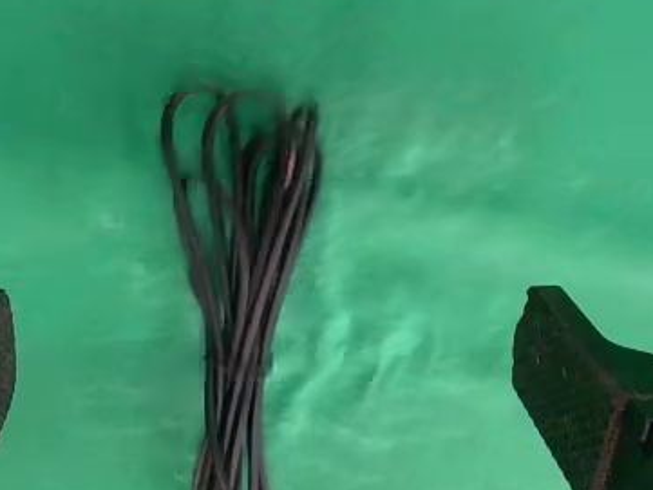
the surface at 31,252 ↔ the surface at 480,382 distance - 138 mm
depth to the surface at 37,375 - 205 mm
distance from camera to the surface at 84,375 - 209 mm
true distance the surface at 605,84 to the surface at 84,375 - 164 mm
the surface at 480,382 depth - 246 mm
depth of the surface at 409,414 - 242 mm
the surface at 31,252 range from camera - 195 mm
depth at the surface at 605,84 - 230 mm
